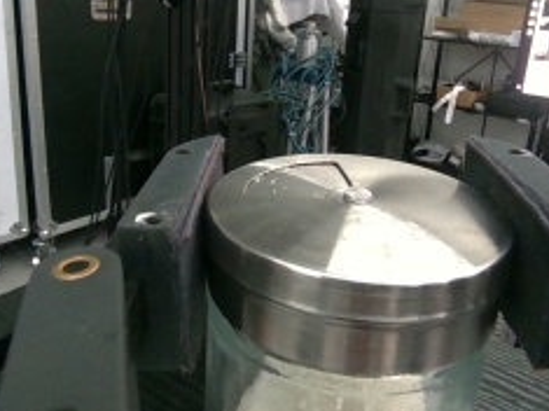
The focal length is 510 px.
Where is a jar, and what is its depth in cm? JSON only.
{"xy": [356, 244], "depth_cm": 7.4}
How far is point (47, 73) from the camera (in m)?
1.680
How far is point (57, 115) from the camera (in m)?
1.737
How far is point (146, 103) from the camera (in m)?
1.933
